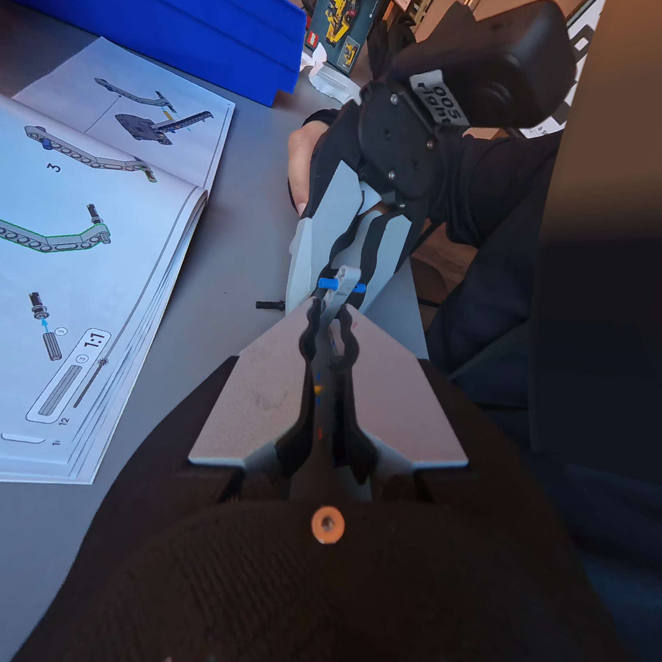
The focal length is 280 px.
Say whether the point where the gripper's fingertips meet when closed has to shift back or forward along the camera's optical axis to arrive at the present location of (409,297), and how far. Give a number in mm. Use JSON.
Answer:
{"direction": "forward", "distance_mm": 144}

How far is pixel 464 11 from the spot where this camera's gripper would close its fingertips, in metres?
1.480

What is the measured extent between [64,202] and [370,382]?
0.188 m

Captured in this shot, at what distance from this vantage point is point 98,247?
0.500 feet

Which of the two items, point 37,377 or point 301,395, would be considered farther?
point 37,377

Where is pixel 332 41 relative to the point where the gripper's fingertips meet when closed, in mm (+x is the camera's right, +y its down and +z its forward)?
(4, -641, 477)

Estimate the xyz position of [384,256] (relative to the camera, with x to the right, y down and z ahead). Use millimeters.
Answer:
(39, -54, 199)

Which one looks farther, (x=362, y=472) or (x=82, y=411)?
(x=82, y=411)

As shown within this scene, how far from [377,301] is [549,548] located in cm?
22.6

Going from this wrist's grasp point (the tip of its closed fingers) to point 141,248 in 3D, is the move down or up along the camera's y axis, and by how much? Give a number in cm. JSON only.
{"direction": "up", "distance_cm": 3.3}

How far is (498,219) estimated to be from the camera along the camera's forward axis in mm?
334

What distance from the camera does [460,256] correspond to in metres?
2.238

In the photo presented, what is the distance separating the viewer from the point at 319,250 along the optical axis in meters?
0.172

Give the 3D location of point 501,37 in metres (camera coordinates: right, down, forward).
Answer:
(0.072, -0.123, 0.117)

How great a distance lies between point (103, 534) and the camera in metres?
0.052

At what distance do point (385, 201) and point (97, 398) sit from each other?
20.7 centimetres

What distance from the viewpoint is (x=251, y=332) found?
0.602 feet

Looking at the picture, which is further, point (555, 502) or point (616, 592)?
point (555, 502)

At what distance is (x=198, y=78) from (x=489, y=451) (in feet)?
1.513

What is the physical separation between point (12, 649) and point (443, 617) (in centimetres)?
13.6

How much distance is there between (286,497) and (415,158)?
224 mm

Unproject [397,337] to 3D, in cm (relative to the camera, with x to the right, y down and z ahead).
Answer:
(6.1, 0.6, 25.3)

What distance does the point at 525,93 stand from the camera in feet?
0.406

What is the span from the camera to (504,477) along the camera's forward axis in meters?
0.061

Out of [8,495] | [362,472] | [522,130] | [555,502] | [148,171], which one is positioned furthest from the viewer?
[522,130]

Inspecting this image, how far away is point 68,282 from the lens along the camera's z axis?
143 millimetres

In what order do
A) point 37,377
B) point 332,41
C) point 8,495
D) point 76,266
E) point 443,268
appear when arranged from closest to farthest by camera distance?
1. point 8,495
2. point 37,377
3. point 76,266
4. point 332,41
5. point 443,268
